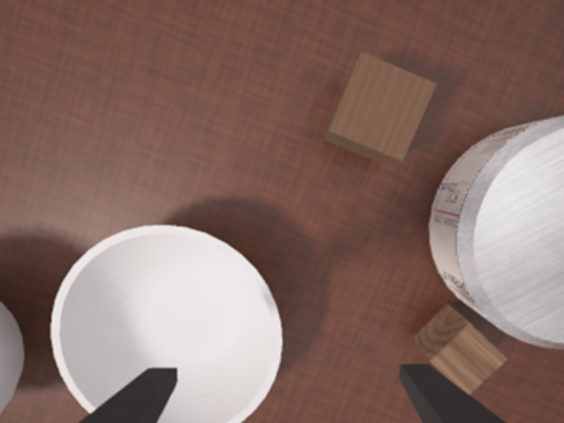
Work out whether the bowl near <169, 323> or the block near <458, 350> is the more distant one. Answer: bowl
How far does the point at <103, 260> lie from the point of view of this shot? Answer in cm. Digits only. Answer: 14.0
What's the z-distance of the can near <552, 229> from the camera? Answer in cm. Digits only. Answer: 12.1
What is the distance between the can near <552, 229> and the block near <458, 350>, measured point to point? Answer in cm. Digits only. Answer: 5.7
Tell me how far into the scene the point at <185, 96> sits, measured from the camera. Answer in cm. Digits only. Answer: 15.5
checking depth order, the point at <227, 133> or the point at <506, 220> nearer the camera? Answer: point at <506, 220>
